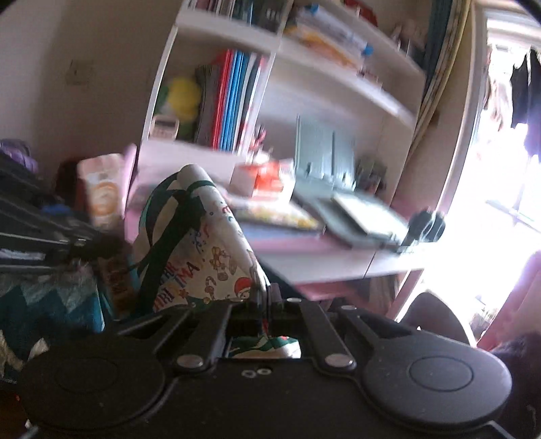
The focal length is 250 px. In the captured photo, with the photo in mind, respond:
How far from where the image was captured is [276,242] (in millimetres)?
445

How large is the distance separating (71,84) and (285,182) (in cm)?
79.3

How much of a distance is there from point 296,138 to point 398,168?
1.994 feet

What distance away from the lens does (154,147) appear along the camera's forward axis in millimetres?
599

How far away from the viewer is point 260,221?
1.507ft

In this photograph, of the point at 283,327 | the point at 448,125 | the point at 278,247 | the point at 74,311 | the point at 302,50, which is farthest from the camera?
the point at 448,125

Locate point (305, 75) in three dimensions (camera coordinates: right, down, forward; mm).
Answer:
(162, -613, 859)

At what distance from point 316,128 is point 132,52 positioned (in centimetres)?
73.2

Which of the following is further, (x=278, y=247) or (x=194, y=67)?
(x=194, y=67)

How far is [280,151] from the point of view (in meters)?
0.881

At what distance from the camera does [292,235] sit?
18.90 inches

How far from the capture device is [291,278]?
502 millimetres

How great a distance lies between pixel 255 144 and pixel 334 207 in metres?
0.307

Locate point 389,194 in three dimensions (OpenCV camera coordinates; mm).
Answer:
(621, -174, 1150)

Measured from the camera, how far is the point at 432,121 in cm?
98.2

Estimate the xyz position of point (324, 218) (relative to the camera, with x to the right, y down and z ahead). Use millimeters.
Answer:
(138, -25, 581)

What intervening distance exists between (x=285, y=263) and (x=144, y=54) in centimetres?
79.6

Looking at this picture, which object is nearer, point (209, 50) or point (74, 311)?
point (74, 311)

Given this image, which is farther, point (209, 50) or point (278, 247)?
point (209, 50)

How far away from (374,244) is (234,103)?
20.36 inches

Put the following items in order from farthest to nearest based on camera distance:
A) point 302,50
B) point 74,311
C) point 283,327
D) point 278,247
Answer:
point 302,50 > point 74,311 > point 278,247 > point 283,327

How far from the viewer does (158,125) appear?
59.7cm

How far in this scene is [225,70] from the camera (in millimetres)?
567
